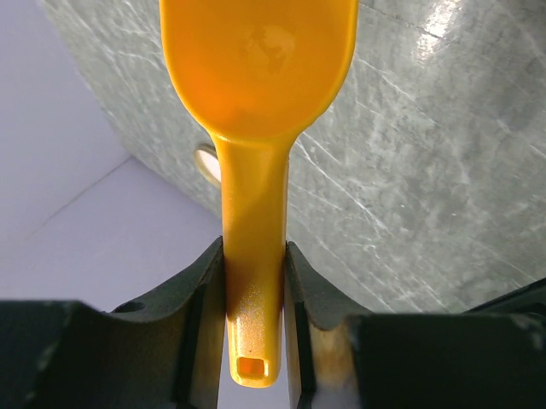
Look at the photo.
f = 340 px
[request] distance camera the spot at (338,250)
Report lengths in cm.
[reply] 44.6
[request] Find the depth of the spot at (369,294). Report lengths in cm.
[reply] 48.5
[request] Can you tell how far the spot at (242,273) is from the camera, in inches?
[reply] 4.8
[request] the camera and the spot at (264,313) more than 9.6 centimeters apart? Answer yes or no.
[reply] Yes
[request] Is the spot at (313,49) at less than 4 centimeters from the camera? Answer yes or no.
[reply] No
